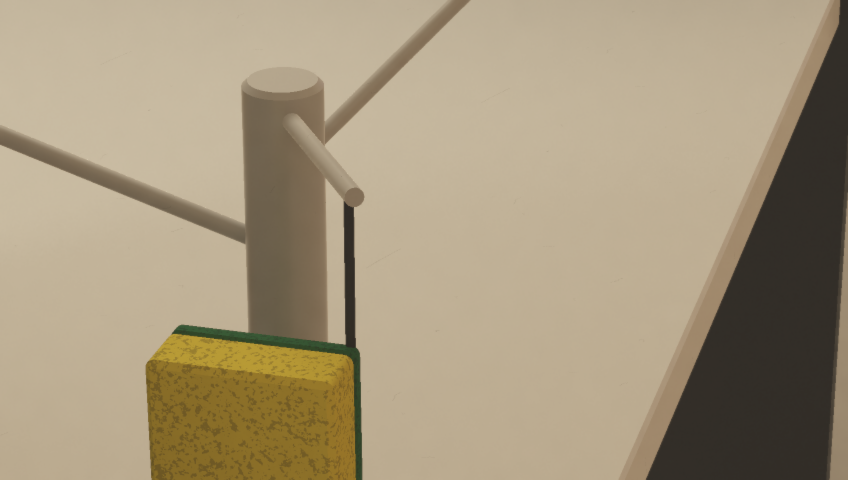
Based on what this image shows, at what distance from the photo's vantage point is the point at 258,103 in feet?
3.179

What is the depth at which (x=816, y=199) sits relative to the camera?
190.1cm

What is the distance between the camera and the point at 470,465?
1.267 m

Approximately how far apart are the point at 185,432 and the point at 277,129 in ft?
0.383

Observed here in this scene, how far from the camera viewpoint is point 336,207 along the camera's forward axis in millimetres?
1519

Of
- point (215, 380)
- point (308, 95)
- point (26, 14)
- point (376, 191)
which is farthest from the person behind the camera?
point (26, 14)

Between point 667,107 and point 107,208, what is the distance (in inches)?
13.02

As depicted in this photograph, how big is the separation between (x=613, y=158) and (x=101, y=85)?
1.004 ft

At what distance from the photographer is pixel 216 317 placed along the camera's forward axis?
1.401 metres

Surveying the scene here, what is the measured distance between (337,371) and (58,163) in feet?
0.542

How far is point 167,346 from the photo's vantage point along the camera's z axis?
0.912 meters

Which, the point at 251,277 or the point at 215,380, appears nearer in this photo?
the point at 215,380

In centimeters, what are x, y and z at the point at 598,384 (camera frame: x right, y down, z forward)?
(7.9, 6.6, 133.6)

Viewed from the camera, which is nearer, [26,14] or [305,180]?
[305,180]

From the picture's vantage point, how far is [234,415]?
0.901 meters

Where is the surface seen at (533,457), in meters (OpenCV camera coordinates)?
(0.047, 0.094, 1.273)

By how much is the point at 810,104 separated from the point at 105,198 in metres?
0.542

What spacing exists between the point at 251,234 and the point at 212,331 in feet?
0.253

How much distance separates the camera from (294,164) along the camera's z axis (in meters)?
0.976

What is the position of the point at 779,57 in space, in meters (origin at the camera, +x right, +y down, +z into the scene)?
(0.208, -0.107, 1.717)

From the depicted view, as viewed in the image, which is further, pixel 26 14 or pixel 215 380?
pixel 26 14

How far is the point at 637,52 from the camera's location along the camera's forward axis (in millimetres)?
1725

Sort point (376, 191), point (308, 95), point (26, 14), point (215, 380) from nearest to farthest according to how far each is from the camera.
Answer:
point (215, 380) → point (308, 95) → point (376, 191) → point (26, 14)
